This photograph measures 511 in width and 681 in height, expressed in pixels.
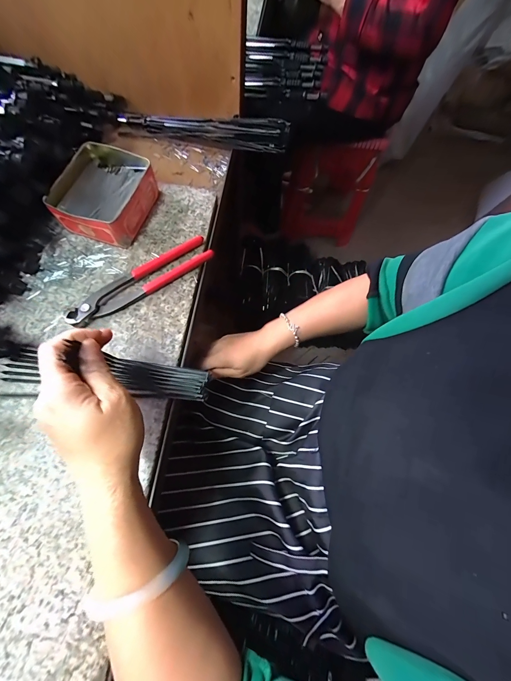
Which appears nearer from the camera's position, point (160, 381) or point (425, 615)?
point (425, 615)

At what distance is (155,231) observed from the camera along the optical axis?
0.384m

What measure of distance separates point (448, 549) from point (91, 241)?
48.1cm

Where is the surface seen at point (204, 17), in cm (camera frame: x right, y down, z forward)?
(-6.8, -43.6, 36.3)

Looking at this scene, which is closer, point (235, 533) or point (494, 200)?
point (235, 533)

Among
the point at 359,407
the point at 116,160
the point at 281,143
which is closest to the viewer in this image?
the point at 359,407

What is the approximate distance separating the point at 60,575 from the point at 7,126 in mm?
457

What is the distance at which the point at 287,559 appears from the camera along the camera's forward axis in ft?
1.103

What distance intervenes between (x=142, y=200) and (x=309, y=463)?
0.420 meters

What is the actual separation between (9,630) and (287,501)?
31.4 cm

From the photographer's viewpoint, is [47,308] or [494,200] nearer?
[47,308]

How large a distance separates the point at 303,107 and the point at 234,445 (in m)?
0.609

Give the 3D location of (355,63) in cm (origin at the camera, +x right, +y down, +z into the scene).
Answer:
(25.3, -69.8, 68.0)

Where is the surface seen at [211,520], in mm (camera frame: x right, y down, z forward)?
(-65, 266, 398)

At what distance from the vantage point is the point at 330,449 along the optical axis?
0.323m

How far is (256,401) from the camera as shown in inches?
17.52

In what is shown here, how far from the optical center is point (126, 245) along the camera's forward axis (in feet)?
1.215

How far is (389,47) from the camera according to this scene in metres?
0.591

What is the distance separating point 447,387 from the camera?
0.217m

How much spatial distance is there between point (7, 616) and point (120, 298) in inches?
12.71

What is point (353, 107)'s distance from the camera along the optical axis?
2.485 ft

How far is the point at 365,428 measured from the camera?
0.279 metres

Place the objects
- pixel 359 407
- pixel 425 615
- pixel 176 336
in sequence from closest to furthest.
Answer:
1. pixel 425 615
2. pixel 359 407
3. pixel 176 336
